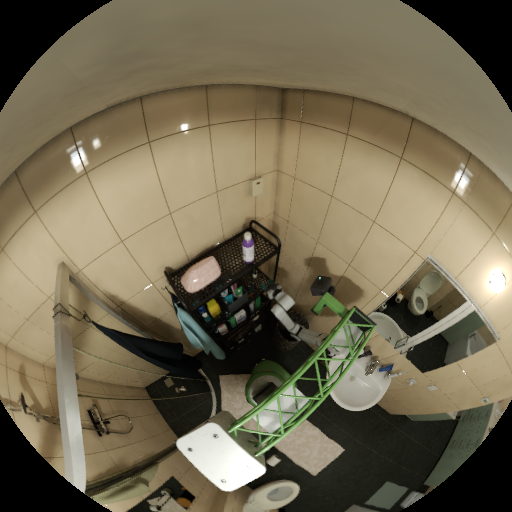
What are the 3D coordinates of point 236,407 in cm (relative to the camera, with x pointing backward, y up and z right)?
(-148.0, -171.8, -22.1)

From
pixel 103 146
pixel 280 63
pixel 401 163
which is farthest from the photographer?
pixel 401 163

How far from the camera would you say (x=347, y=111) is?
0.486 m

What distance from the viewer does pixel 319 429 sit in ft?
4.088

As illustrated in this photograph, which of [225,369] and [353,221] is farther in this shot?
[225,369]

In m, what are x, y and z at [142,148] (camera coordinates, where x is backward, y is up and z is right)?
(-0.449, 0.377, -0.398)

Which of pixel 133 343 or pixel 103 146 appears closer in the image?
pixel 103 146

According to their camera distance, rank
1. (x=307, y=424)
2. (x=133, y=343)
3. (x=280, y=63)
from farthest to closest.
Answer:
(x=307, y=424), (x=133, y=343), (x=280, y=63)

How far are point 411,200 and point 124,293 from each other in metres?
1.399

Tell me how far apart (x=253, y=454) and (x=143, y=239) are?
929mm

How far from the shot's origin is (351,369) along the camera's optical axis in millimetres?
1148

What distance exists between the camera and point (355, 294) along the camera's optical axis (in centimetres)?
100.3

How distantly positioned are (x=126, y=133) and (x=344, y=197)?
0.948m

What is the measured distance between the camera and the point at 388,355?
94.5 centimetres

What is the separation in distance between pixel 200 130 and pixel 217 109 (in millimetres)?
116

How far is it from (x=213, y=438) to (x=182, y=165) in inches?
38.35

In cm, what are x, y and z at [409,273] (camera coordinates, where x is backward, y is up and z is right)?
(-63.2, -8.5, 74.9)

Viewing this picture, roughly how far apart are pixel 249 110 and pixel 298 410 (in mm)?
1254

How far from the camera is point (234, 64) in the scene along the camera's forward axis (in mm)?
198

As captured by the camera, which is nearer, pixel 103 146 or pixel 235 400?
pixel 103 146

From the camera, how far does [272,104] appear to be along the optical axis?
654 mm

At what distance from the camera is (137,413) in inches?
38.36

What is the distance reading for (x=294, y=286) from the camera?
61.04 inches
